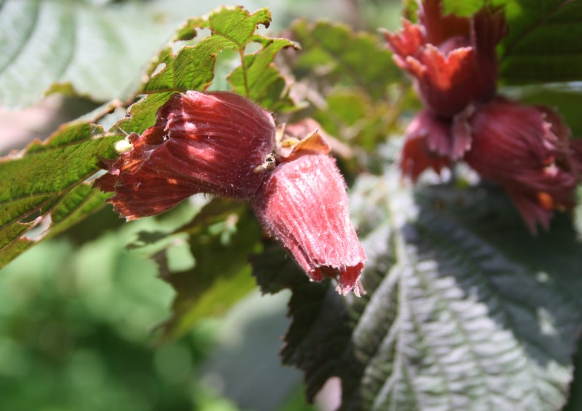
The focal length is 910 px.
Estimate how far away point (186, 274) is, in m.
0.24
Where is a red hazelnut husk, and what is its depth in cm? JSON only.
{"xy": [192, 153], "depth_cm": 17.6}
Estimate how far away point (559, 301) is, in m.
0.23
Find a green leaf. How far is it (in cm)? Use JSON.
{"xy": [205, 60], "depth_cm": 18.4}
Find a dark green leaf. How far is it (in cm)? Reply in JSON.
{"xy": [211, 264], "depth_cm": 24.6}
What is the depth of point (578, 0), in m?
0.20
